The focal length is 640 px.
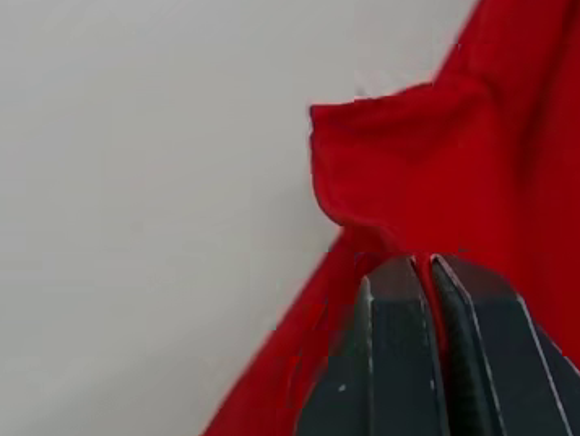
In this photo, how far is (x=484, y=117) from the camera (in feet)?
0.505

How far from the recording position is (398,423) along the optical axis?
0.194ft

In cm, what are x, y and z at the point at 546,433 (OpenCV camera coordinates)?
(2.4, 2.0, 5.7)

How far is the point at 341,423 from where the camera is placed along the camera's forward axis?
0.062 meters

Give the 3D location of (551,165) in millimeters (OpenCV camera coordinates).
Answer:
(66, -13, 157)

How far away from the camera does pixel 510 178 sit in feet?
0.490

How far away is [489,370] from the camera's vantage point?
63 mm

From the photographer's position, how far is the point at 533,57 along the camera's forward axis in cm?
17.4

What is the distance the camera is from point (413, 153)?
0.143 meters

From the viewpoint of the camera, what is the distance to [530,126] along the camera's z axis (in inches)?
6.53

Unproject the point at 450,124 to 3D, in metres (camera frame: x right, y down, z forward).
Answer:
(0.038, -0.022, 0.149)

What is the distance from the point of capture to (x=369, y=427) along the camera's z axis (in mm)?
60
